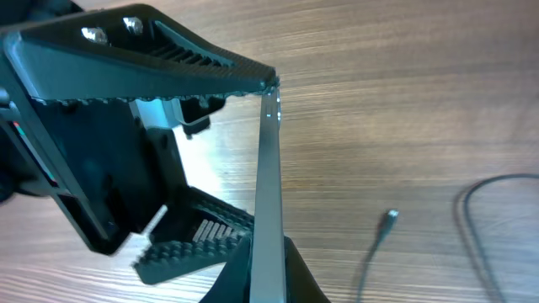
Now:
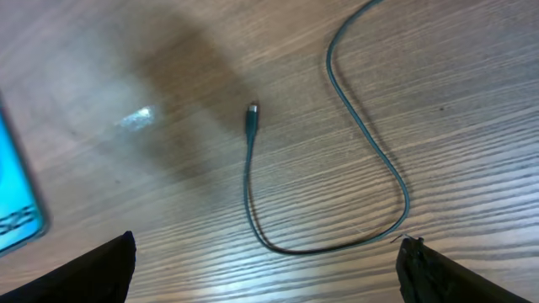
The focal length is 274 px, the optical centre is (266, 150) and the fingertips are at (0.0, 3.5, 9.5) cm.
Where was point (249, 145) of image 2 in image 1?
[377, 240]
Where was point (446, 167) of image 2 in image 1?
out of view
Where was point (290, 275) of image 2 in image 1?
out of view
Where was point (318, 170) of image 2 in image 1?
[431, 283]
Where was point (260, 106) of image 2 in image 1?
[398, 214]
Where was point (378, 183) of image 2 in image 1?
out of view
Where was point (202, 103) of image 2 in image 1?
[350, 194]
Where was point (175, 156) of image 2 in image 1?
[307, 225]
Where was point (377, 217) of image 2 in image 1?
out of view
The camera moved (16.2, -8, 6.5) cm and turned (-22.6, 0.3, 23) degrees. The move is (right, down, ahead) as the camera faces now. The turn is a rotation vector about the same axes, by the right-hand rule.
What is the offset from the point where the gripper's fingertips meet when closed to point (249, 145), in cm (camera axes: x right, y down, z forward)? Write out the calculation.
Match in image 1: (377, 240)
Lens distortion: small
With the camera's turn undone = (377, 240) rotated by (22.6, -0.3, -23) degrees = (378, 83)
Disparity in x = 378 - 249 = 129 px
Pixels from centre = 378 - 266 = 112 px
Depth = (focal length * move right - pixels from centre * move ahead) / disparity = (274 * 16.2 - 112 * 6.5) / 129 = (4438.8 - 728) / 129 = 3710.8 / 129 = 28.8 cm
Right of the camera = (x - centre x) * depth / focal length = (249 - 266) * 28.8 / 274 = -1.8 cm
Down from the camera = (y - centre y) * depth / focal length = (145 - 150) * 28.8 / 274 = -0.5 cm
Offset = (right, down, depth) - fingertips = (-1.8, -0.5, 28.8) - (0.0, 3.5, 9.5) = (-1.8, -4.0, 19.3) cm
Would the fingertips close on that exact spot? no
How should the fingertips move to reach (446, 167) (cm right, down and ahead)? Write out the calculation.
Match in image 1: out of view, so can't triangulate
Depth ~ 24.7 cm
Right of the camera ~ 16.4 cm
Down from the camera ~ 1.6 cm
Offset = (right, down, depth) - fingertips = (16.4, 1.6, 24.7) - (0.0, 3.5, 9.5) = (16.4, -1.9, 15.2) cm
Would the fingertips close on that exact spot? no
